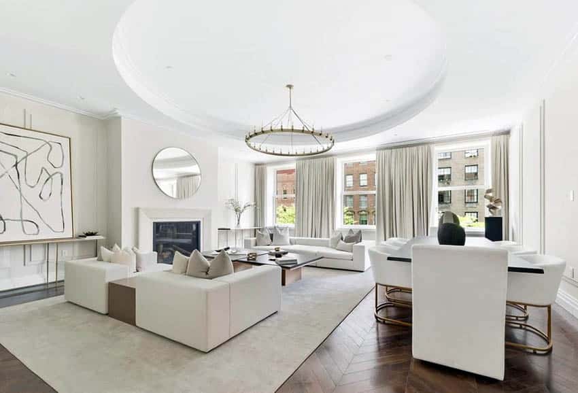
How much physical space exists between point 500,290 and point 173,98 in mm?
4783

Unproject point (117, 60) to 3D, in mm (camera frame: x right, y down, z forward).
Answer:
(-1977, -1562, 3344)

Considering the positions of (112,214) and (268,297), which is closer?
(268,297)

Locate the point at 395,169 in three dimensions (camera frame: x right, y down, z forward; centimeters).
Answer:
(244, -62, 667)

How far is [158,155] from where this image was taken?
550 cm

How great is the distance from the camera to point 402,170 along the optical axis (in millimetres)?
6570

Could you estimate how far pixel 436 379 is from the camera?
1954 mm

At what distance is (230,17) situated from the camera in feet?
8.87

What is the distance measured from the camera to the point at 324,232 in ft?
25.1

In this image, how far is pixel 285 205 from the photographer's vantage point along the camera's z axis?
884 centimetres

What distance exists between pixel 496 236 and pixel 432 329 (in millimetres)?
4049

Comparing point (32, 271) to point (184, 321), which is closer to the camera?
point (184, 321)

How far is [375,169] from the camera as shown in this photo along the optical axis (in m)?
7.36

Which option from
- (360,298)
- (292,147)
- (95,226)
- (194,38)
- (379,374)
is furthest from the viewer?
(292,147)

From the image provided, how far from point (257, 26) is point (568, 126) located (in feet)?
11.2

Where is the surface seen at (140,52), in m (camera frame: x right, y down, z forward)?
(-1.70, -1.64, 3.32)

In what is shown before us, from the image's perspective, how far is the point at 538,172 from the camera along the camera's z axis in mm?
3945

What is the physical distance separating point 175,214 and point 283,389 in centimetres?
453

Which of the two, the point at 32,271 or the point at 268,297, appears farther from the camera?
the point at 32,271

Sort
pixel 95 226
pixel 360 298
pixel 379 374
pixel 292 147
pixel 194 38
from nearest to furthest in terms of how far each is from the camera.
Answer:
pixel 379 374 < pixel 194 38 < pixel 360 298 < pixel 95 226 < pixel 292 147

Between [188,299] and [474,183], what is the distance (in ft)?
20.5

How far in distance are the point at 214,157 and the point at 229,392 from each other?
5.50 m

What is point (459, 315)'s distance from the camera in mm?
1967
